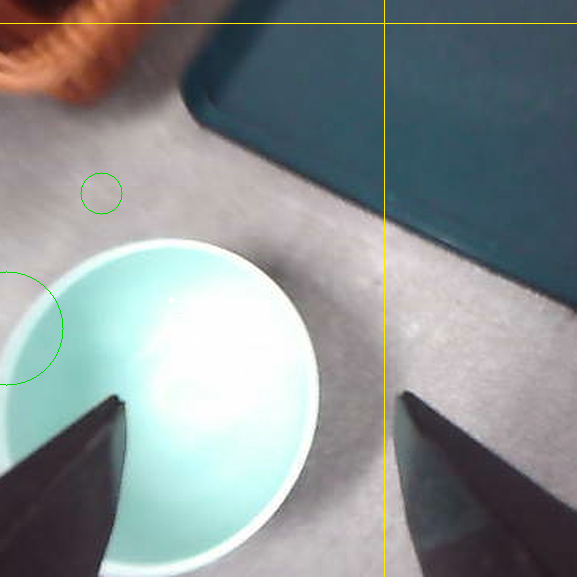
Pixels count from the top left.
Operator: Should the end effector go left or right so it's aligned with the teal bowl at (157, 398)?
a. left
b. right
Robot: a
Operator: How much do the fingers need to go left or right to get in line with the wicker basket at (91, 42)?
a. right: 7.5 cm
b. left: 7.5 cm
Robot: b
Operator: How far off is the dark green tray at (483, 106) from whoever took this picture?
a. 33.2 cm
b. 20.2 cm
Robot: a
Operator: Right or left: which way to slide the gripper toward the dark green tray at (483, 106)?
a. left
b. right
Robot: b
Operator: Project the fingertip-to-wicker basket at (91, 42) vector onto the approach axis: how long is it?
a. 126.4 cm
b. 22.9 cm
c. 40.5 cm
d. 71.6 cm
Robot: b
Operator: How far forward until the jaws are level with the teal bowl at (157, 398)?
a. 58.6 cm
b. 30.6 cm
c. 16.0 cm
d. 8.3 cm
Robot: c
